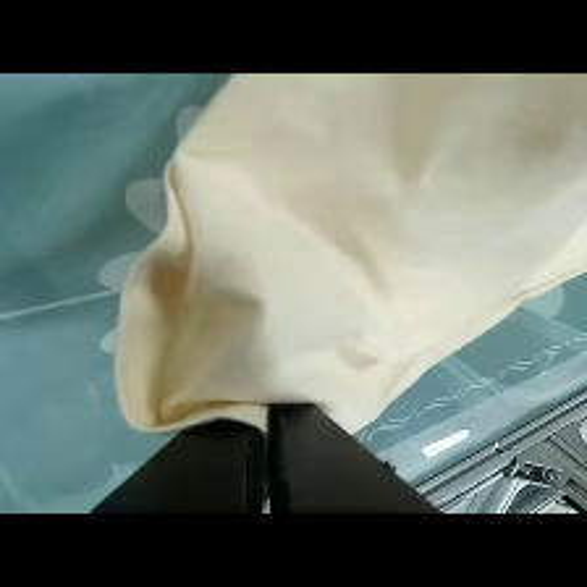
**how far away is the point at (66,334) from the camera in this shot
Use millimeters. Roughly is fine.**
162

**Pick the farther one: the point at (19,417) or the point at (24,229).**
point at (19,417)

**In this picture, how far from the camera is the point at (35,412) (millimeters)? Roughly is fine.**
171

**Distance of the point at (53,234) from the lens (millimeters)? Roughly is fine.**
145

**What is the depth value of the point at (61,189) (millimeters)? Roughly is fine.**
140

**Looking at this photo, what's the depth of the point at (27,224) (millimeters)? Roughly is fine.**
139

